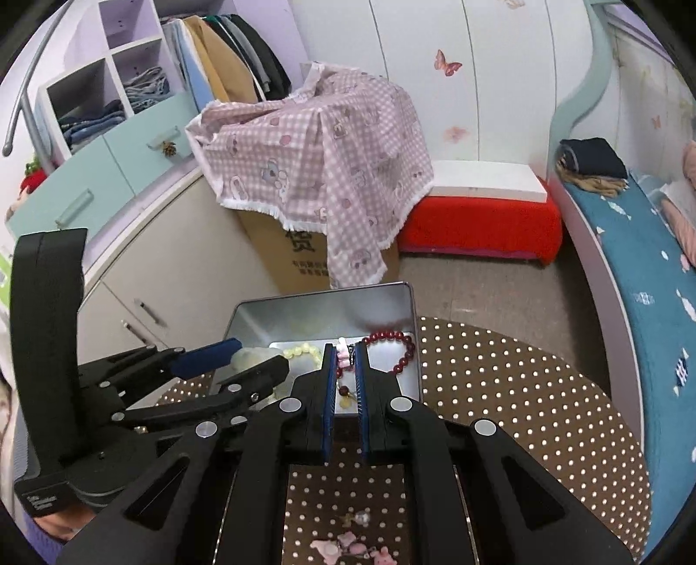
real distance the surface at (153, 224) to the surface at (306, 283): 608 mm
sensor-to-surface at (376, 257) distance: 736 mm
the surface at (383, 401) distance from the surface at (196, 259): 831 mm
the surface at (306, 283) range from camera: 1042 mm
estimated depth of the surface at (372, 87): 754 mm
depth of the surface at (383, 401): 80 mm
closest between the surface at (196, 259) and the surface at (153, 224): The surface at (153, 224)
